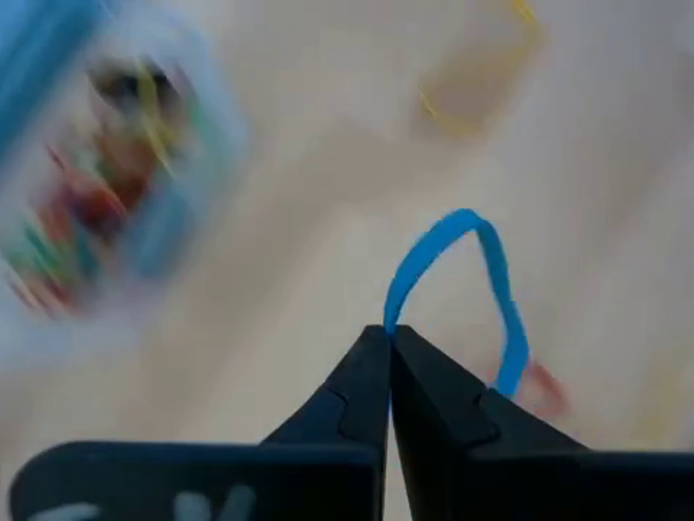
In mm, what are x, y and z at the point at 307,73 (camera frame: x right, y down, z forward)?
(-26, -121, 303)

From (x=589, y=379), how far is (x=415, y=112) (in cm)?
17.7

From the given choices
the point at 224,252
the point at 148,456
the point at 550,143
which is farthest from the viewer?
the point at 224,252

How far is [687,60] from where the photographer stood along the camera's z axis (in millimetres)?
262

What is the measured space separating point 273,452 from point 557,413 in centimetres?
24.6

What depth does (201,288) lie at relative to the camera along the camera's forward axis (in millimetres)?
291

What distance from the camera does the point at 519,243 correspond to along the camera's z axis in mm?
262

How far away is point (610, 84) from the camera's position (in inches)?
10.52

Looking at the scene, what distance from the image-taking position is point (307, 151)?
0.294 metres

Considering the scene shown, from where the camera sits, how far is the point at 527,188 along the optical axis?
10.47 inches

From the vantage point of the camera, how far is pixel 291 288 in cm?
28.0

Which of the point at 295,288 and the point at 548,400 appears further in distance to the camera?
the point at 295,288

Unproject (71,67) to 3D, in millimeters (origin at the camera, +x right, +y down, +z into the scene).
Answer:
(-204, -143, 337)

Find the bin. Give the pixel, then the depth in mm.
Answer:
[101,190], 282 mm

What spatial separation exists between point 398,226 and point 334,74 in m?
0.108

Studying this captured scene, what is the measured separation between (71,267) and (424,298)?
0.229 metres

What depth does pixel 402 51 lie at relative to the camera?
29.4 cm

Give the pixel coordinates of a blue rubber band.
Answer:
(459,295)

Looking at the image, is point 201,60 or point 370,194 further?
point 201,60
